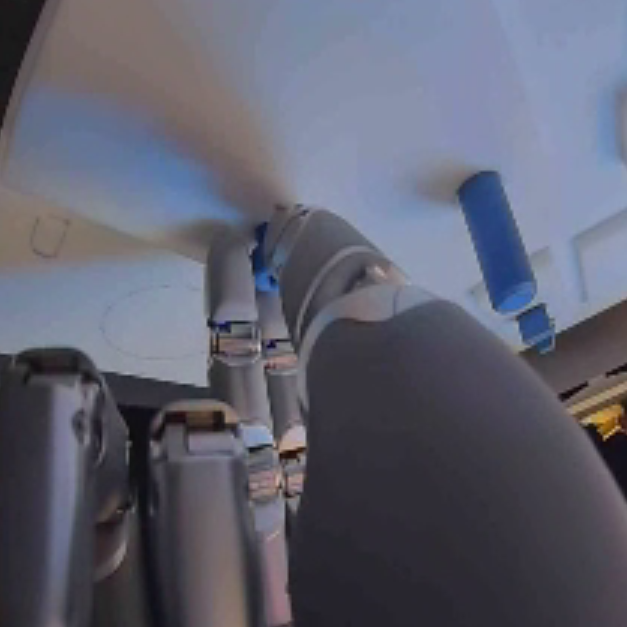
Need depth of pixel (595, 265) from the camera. 216 millimeters
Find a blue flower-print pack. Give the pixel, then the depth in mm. not visible
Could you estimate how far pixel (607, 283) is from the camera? 247 millimeters
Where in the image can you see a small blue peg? (502, 235)
